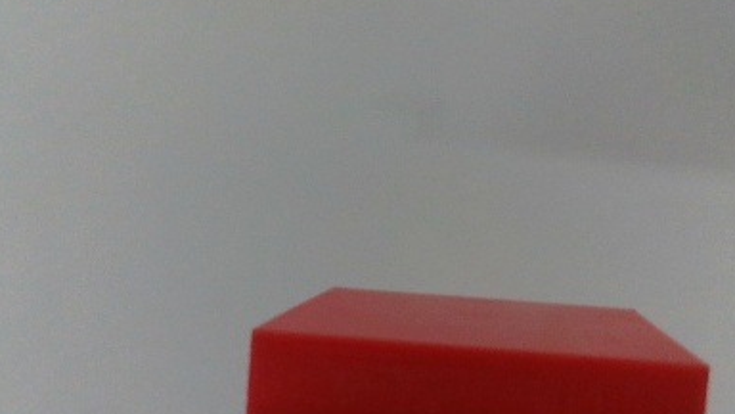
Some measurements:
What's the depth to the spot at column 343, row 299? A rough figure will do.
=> 14cm
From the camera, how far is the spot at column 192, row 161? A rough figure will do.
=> 23cm
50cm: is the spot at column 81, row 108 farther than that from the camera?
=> No
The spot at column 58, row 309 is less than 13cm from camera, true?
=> No
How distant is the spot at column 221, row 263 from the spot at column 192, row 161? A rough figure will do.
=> 3cm
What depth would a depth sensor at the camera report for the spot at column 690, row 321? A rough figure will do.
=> 21cm
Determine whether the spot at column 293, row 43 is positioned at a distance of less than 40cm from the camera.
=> Yes
